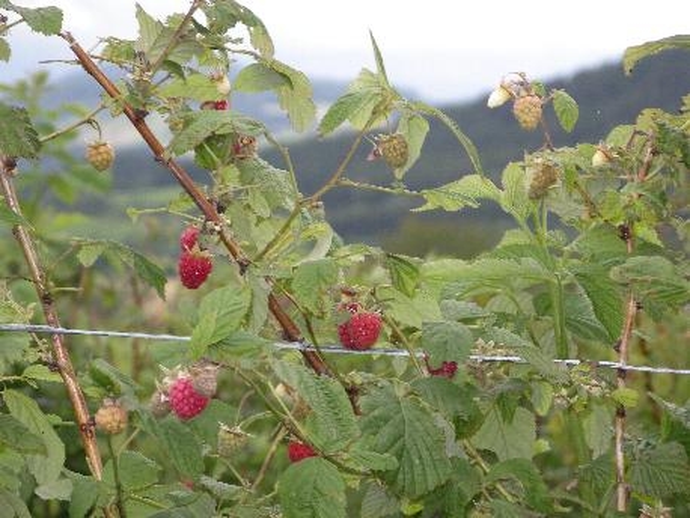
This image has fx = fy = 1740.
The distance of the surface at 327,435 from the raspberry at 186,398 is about 8 centimeters.
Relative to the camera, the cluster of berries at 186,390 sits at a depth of 86 centimeters.
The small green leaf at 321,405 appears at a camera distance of 83 centimeters.
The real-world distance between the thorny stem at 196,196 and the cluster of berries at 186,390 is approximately 10 centimeters.
